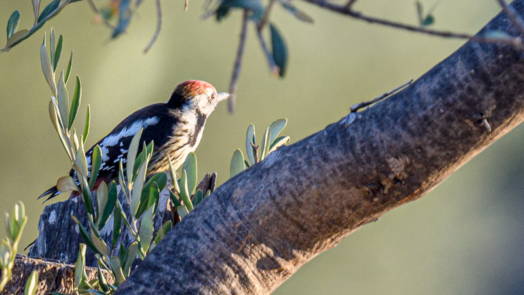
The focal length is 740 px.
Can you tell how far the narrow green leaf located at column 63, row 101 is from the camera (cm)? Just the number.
54.9
